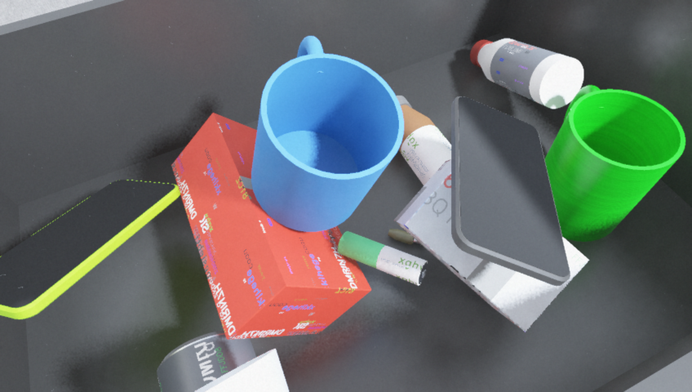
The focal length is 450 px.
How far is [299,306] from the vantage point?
0.996ft

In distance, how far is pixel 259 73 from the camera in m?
0.454

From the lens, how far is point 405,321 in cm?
36.7

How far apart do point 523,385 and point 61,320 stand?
37.6cm

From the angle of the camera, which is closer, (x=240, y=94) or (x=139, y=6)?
(x=139, y=6)

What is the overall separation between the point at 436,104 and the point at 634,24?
0.630 feet

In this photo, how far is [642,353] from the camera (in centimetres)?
34.6

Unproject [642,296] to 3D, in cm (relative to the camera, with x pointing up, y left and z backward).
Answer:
(-8.2, -24.4, -37.1)

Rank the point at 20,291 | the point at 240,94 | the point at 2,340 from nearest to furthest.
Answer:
the point at 20,291 → the point at 2,340 → the point at 240,94

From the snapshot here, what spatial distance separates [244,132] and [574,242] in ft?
0.996

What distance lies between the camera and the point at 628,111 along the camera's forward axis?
36.6 centimetres

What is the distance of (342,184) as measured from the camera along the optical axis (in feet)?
0.793

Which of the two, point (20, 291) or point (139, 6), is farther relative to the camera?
point (139, 6)

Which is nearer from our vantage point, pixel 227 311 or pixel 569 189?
pixel 227 311

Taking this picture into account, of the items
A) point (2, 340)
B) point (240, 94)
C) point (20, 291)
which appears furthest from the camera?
point (240, 94)

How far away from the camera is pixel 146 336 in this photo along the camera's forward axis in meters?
0.369

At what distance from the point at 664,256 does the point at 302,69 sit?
1.147 ft

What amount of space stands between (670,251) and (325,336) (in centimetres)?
30.7

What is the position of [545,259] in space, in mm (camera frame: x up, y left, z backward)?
(-35, -110, -248)

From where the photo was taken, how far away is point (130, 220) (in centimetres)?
31.9

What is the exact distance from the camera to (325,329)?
1.200ft

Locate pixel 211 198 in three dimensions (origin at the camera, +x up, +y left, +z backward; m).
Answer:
(-0.002, 0.100, -0.334)

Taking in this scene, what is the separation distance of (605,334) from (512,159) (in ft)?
0.559
